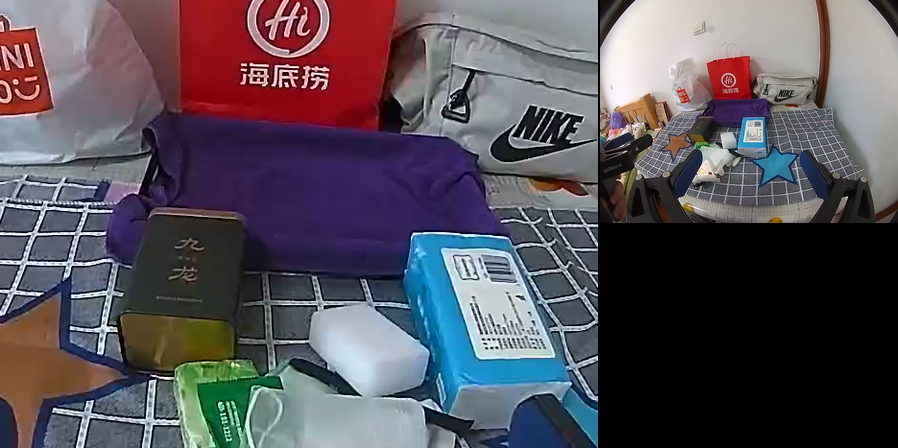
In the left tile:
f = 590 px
Input: Does a 3 cm opening suffice to grasp the dark tin at (184,289) across its width? Answer in JSON.
Output: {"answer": false}
Input: Of the Miniso bag at (16,25) and the green tissue pack at (195,415), which is a longer way from the camera? Answer in JSON.
Output: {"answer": "Miniso bag"}
Input: How far into the scene is the folded purple cloth at (324,188), counting from the camera in cm? Answer in JSON.
Output: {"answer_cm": 61.3}
